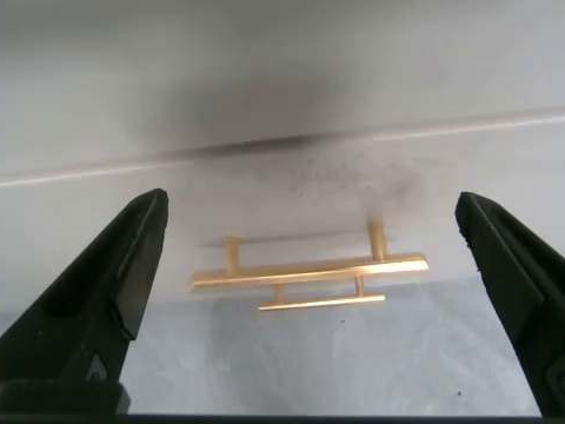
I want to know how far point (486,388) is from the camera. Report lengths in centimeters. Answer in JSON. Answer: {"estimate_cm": 61.3}
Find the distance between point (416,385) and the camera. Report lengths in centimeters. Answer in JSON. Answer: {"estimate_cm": 62.6}
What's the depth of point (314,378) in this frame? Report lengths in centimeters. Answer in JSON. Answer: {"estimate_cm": 64.5}
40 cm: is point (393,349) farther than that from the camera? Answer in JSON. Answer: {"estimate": true}
